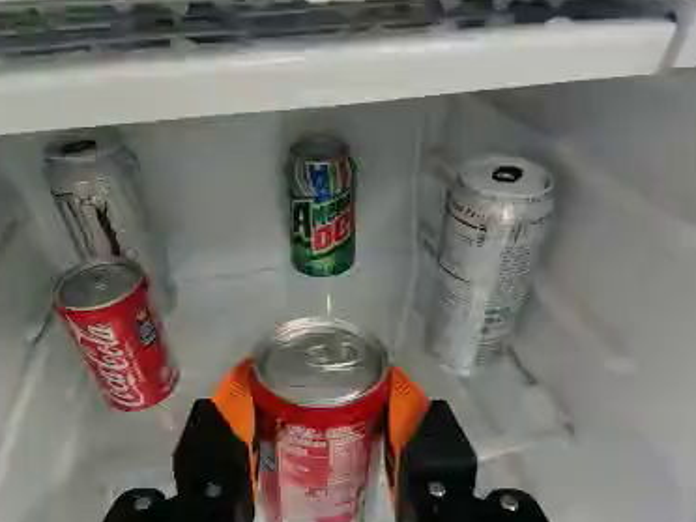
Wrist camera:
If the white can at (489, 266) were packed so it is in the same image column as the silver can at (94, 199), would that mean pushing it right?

No.

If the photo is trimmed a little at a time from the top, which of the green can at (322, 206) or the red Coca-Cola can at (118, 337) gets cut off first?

The green can.

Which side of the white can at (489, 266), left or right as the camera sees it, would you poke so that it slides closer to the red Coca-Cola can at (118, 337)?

Right.

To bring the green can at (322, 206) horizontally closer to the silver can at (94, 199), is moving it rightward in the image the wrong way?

Yes.

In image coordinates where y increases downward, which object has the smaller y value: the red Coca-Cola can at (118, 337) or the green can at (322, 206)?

The green can.

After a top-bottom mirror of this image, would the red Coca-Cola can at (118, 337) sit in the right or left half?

Left.

